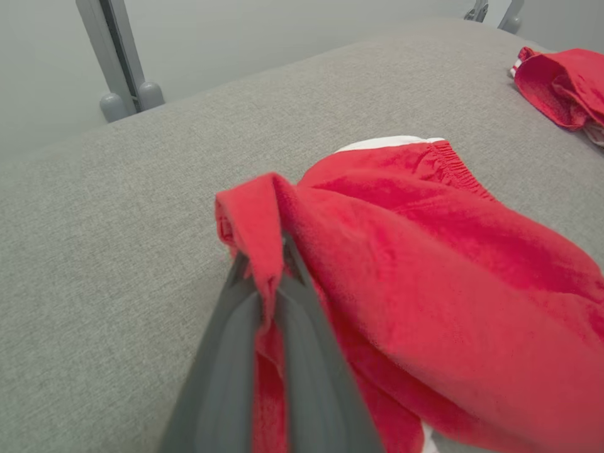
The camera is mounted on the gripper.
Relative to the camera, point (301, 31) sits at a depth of 63.8 cm.
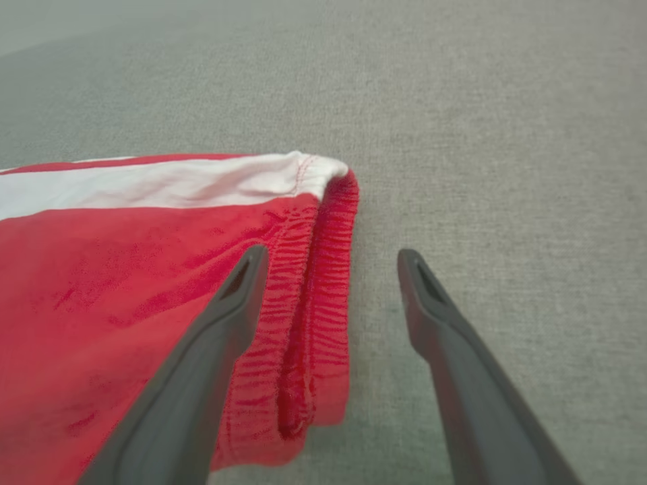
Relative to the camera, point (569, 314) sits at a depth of 12.2 cm.
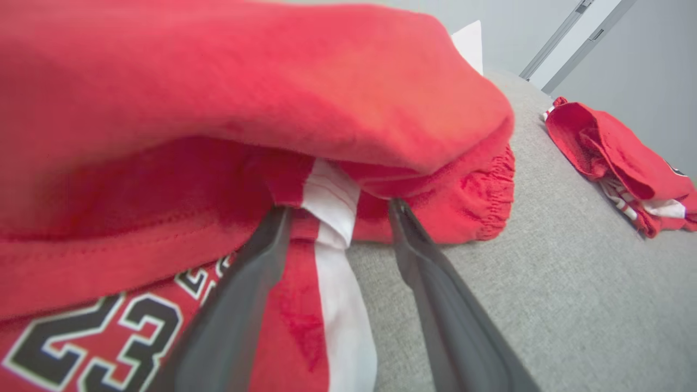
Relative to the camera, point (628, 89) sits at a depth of 67.8 cm.
